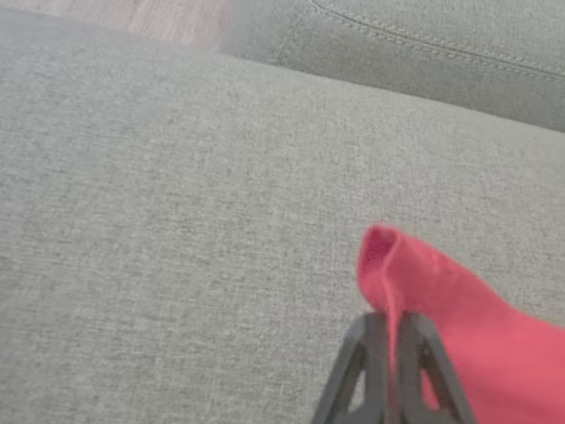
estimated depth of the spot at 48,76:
26 centimetres
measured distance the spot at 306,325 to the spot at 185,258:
4 centimetres
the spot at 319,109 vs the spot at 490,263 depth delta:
6 centimetres
